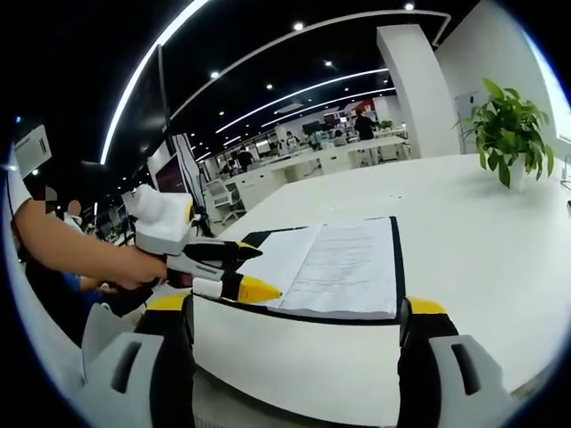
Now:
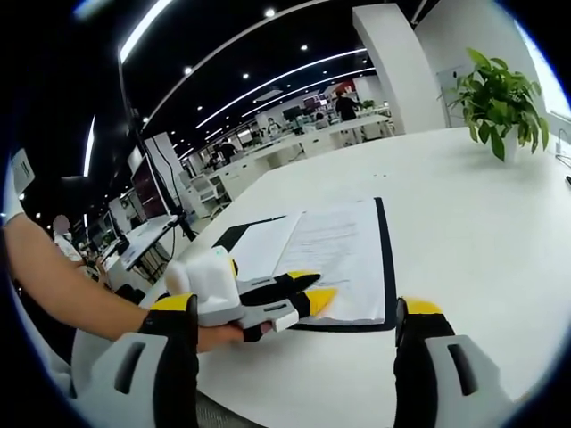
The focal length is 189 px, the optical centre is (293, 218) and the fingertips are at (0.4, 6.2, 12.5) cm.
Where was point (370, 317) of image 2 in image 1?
[387, 311]
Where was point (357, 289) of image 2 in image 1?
[373, 289]
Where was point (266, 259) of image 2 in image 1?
[290, 262]
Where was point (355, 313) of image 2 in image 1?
[372, 307]
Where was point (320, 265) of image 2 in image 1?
[340, 268]
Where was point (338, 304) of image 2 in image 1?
[357, 300]
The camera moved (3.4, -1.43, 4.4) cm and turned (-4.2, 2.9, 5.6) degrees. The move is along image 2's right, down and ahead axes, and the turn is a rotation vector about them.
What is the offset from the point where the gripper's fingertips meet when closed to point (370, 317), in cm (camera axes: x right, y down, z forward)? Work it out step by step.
Match in image 1: (387, 311)
Lens distortion: large, but it has little effect on this depth
Corrected for the turn = (387, 311) rotated by (4.2, -2.9, -5.6) degrees = (380, 284)
Parallax in y = 284 - 317 = -33 px
Pixels from centre = 284 - 218 = 66 px
Depth = (focal length * move down - pixels from centre * move ahead) / parallax = (189 * (-1.43) - 66 * 4.4) / (-33) = (-270.27 - 290.4) / (-33) = -560.67 / (-33) = 17.0 cm
Right of the camera: about 8.3 cm
Down from the camera: about 10.6 cm
Offset = (right, down, depth) - fingertips = (8.3, 10.6, 17.0) - (0.4, 6.2, 12.5) = (7.9, 4.4, 4.5) cm
Between the fingers? no
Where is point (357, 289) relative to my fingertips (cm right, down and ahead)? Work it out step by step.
Match in image 1: (373, 289)
Lens distortion: too large to triangulate
Estimated depth: about 22.3 cm
Right of the camera: about 8.3 cm
Down from the camera: about 9.1 cm
Offset = (right, down, depth) - fingertips = (8.3, 9.1, 22.3) - (0.4, 6.2, 12.5) = (7.9, 2.9, 9.8) cm
Between the fingers? no
